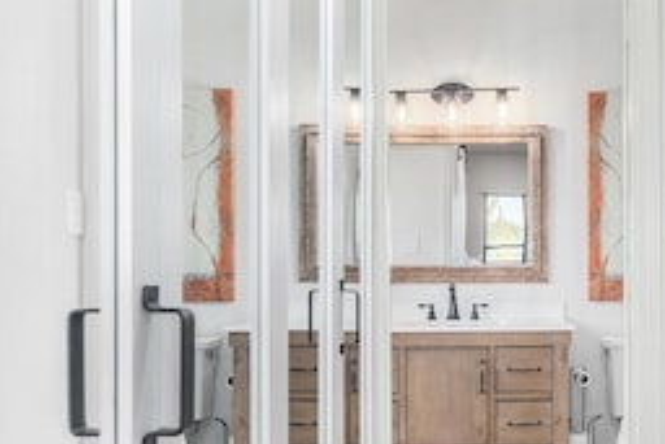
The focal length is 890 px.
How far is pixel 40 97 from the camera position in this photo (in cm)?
78

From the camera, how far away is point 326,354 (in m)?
1.84

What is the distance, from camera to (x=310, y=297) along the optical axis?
1811mm

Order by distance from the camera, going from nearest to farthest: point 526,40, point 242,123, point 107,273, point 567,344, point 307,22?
1. point 107,273
2. point 242,123
3. point 307,22
4. point 567,344
5. point 526,40

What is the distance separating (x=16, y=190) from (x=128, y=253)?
6.5 inches

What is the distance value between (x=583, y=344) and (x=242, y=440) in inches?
121

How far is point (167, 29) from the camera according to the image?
3.21ft

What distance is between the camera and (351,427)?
224cm

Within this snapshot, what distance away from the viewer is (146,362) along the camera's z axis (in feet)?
3.01

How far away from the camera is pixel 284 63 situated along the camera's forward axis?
1.47 m

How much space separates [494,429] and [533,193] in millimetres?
1167

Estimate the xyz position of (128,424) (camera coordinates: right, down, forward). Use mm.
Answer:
(-187, 193, 891)

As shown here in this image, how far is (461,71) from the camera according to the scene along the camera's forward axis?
14.1ft

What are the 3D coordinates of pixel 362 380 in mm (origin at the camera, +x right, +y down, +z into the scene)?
(83, 409, 2313)

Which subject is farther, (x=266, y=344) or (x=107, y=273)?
(x=266, y=344)

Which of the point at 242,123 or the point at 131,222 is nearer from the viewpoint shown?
the point at 131,222

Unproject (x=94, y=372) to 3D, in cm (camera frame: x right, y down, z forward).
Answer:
(-21, 14, 86)

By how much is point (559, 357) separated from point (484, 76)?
1.45 m

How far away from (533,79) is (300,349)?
2897mm

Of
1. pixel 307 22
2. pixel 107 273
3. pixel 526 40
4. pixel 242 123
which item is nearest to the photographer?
pixel 107 273

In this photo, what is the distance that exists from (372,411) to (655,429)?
0.79 metres

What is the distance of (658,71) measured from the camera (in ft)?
7.77

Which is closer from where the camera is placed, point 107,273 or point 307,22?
point 107,273
